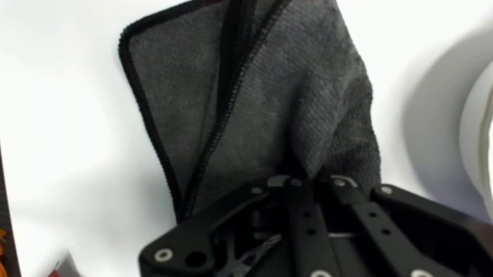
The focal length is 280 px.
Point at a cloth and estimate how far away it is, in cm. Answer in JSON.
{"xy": [245, 71], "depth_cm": 14.0}
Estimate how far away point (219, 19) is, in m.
0.162
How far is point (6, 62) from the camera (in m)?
0.167
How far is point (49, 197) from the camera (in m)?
0.175
